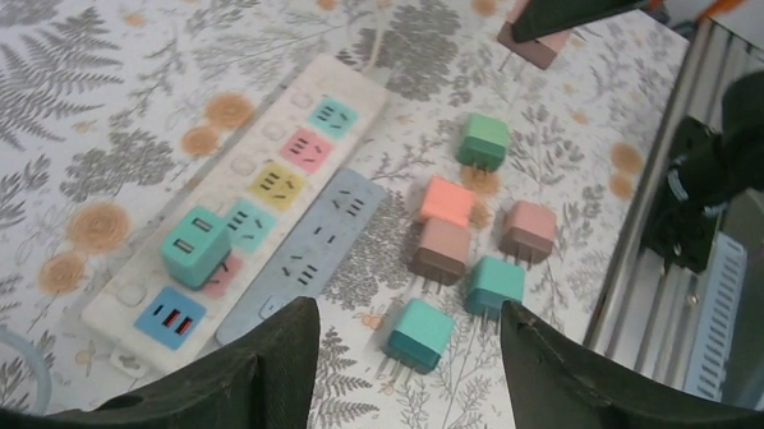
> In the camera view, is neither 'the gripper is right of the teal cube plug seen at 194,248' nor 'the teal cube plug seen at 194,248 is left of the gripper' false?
Yes.
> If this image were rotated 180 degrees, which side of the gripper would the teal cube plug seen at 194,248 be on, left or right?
Right.
